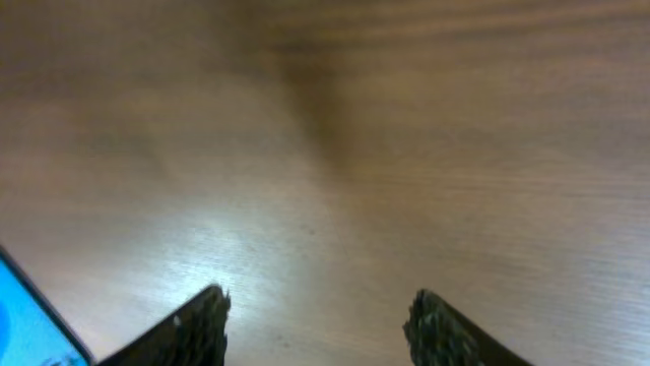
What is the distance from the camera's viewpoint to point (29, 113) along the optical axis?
30.6 cm

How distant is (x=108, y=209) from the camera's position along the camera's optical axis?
27.9 cm

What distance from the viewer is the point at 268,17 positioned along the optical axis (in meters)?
0.190

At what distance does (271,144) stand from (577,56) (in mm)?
155

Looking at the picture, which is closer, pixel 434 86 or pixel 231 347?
pixel 434 86

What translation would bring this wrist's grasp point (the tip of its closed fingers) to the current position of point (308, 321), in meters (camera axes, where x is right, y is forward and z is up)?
(-0.009, 0.117, -0.055)

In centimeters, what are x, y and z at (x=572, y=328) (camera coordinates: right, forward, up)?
(11.6, 15.2, -6.8)

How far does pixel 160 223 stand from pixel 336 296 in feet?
0.490

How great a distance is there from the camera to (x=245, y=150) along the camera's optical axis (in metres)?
0.211

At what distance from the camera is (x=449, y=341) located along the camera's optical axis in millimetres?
70

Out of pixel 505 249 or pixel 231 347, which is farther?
pixel 231 347

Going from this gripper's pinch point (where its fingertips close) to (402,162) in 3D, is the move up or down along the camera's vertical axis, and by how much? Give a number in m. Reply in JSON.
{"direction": "up", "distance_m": 0.045}

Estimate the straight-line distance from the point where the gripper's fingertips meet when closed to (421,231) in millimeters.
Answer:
95

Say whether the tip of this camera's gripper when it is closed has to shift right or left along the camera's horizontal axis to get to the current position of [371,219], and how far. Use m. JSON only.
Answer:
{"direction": "right", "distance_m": 0.027}

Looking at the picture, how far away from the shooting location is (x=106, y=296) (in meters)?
0.301

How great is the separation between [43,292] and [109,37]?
0.283 m

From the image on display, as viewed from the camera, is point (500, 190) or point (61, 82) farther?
point (61, 82)

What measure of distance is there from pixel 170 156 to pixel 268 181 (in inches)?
3.37

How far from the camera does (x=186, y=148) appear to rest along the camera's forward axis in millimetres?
232

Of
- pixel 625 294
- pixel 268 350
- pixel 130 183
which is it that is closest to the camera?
pixel 625 294

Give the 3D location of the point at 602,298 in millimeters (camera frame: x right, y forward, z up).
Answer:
(124, 145, -52)

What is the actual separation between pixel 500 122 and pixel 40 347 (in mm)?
226

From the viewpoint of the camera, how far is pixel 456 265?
16.9 centimetres

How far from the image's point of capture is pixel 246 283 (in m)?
0.228

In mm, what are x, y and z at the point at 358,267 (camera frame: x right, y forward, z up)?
(21, 191, -50)

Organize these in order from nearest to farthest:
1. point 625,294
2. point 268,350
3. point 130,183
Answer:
1. point 625,294
2. point 268,350
3. point 130,183

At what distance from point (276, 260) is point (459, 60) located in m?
0.156
